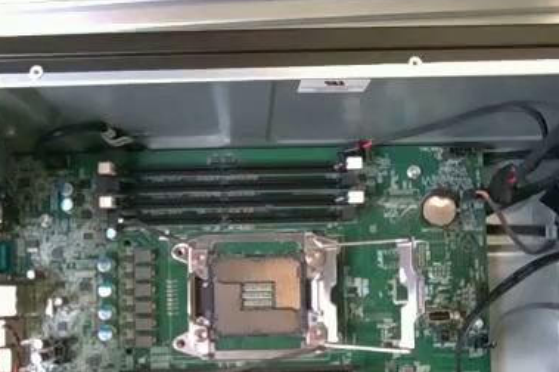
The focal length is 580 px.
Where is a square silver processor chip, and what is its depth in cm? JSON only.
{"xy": [261, 304], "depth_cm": 35.6}
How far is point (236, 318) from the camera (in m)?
0.355
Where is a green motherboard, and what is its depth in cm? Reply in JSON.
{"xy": [298, 269], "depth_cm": 35.6}
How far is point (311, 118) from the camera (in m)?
0.301
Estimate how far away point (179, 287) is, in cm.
35.8
